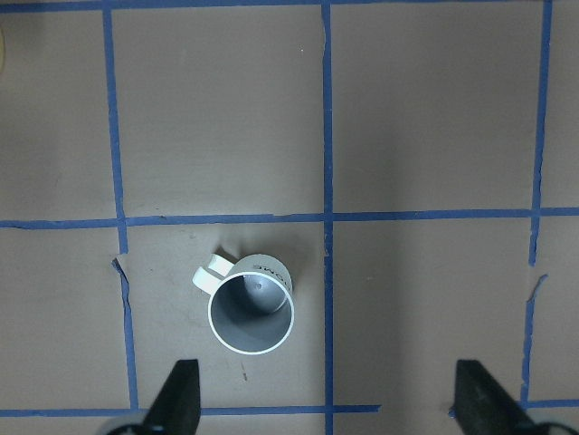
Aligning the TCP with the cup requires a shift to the left.
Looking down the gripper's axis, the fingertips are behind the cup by 32.9 cm.
